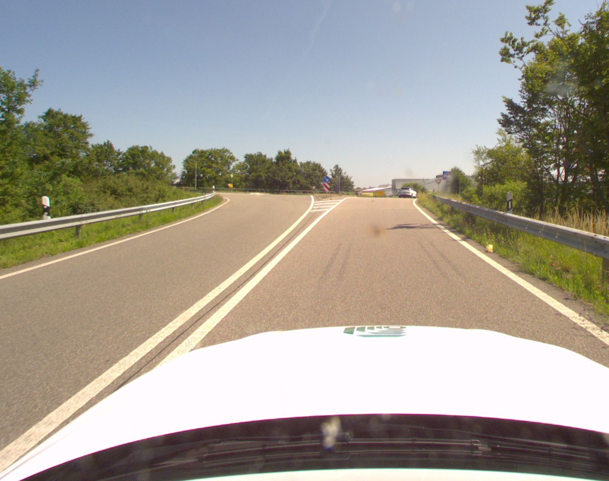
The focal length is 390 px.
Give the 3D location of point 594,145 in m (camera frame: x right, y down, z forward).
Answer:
(8.98, -2.80, 10.36)

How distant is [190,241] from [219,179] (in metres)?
65.2

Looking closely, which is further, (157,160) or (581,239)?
(157,160)

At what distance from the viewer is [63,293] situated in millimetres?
6464

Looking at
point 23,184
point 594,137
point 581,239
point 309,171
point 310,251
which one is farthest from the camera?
point 309,171

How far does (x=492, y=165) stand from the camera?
92.2 ft

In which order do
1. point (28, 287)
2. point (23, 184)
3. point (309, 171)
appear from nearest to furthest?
point (28, 287)
point (23, 184)
point (309, 171)

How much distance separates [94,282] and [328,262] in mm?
3791

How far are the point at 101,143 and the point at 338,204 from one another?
221ft

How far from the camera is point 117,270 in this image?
7814 mm

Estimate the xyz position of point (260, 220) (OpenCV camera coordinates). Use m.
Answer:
(-1.66, -0.83, 16.01)

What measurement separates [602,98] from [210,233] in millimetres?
12512

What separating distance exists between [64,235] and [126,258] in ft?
11.4

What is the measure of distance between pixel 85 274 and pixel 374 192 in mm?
67530

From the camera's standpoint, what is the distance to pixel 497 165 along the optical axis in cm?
2687

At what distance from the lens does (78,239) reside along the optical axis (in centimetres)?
1107

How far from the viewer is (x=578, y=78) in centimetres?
970

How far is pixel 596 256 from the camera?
5185 millimetres

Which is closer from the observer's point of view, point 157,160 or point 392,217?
point 392,217

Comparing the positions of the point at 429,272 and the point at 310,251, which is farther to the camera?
the point at 310,251

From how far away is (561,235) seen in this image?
5.97m

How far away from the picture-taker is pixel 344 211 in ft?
64.2

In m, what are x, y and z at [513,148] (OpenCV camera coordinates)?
(14.77, -6.24, 24.58)
